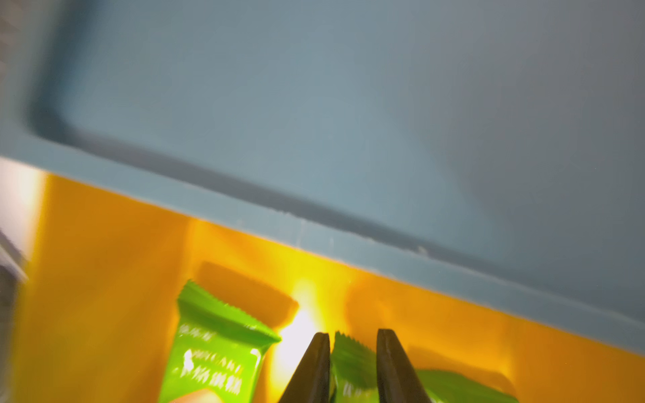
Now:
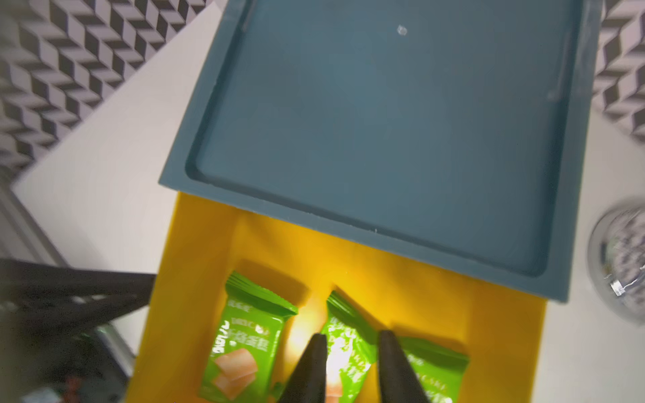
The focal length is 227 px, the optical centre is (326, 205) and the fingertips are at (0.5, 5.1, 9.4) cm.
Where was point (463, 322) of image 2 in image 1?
[508, 351]
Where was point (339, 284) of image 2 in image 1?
[339, 296]
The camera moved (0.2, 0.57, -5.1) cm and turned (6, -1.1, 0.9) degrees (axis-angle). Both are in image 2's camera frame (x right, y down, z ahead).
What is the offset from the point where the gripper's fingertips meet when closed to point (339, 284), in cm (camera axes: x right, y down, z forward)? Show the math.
Match in image 1: (339, 296)
Lens distortion: small
With the camera's turn undone = (339, 296) rotated by (-6, 1.1, -0.9) degrees = (346, 325)
Parallax in y = 325 - 284 = 41 px
Pixels from centre = 325 - 205 = 120 px
Depth = (focal length × move down - pixels from centre × move ahead) / parallax = (227 × 0.57 - 120 × (-5.1)) / 41 = (129.39 - (-612)) / 41 = 741.39 / 41 = 18.1 cm
Right of the camera ≈ 1.1 cm
Down from the camera ≈ 5.9 cm
From the fingertips = (right, down, depth) - fingertips = (1.1, 5.9, 18.1) - (0.5, 5.1, 9.4) = (0.6, 0.8, 8.7) cm
Between the fingers? no
